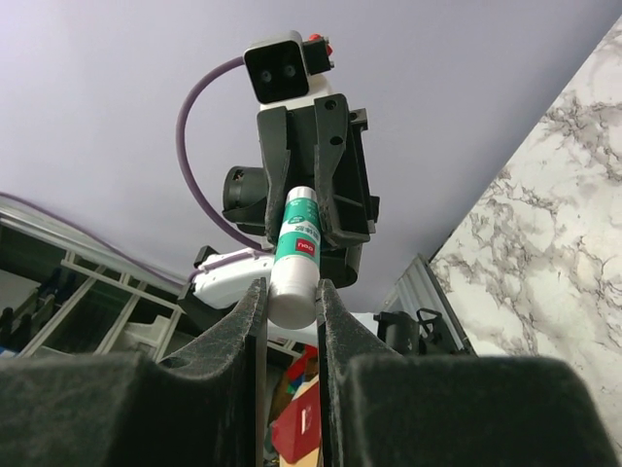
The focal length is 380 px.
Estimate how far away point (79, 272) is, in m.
2.73
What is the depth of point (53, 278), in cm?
267.1
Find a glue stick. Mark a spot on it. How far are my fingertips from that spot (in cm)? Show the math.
Where the fingertips would meet: at (299, 286), depth ≈ 14.9 cm
Glue stick: at (294, 277), depth ≈ 14.1 cm
Forward = object depth − fingertip depth = 14.1 − 14.9 = -0.8 cm
Right of the fingertips ≈ -0.1 cm
Down from the fingertips ≈ -0.4 cm
Distance = √(forward² + right² + down²) = √((-0.8)² + (-0.1)² + (-0.4)²) = 0.9 cm
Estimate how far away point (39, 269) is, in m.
2.71
